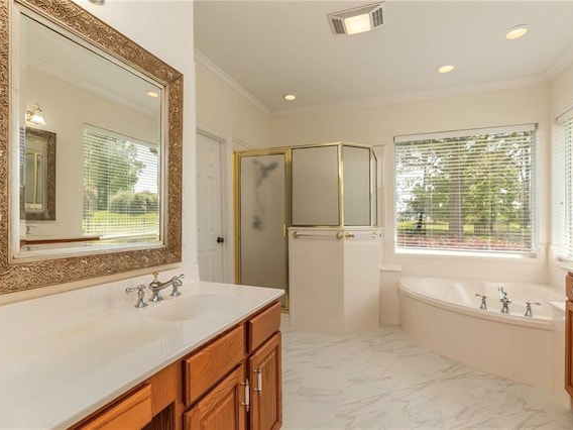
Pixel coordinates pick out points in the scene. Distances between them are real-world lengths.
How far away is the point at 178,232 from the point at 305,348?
1.75m

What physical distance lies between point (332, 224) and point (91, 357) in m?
2.46

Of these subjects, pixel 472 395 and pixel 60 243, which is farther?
pixel 472 395

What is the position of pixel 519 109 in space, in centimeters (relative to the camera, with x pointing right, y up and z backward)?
(249, 113, -318)

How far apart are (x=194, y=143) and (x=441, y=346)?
8.64 ft

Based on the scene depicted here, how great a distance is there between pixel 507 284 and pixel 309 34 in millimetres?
3190

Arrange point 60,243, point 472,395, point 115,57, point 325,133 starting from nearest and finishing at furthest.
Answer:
point 60,243 → point 115,57 → point 472,395 → point 325,133

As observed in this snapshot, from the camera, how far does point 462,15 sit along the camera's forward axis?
7.11 feet

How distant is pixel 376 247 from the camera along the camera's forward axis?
10.3ft

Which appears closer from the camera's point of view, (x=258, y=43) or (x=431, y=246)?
(x=258, y=43)

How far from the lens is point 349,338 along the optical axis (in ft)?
9.53

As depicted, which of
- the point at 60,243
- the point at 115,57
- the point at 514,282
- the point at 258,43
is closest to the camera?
the point at 60,243

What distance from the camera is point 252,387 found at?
4.18ft

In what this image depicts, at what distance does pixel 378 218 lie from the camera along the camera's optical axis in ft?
12.1

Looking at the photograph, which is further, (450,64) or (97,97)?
(450,64)

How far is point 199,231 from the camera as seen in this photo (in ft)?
9.42

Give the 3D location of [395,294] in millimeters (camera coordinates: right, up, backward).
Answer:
(1193, -866, -3209)

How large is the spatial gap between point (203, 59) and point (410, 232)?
299 centimetres

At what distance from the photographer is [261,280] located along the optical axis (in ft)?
11.0

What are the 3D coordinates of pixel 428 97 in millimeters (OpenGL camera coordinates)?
(1674, 1393, -3481)

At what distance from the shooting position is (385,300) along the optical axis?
3244 mm

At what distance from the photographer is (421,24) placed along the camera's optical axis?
2266 millimetres

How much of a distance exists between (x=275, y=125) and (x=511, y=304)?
347 cm
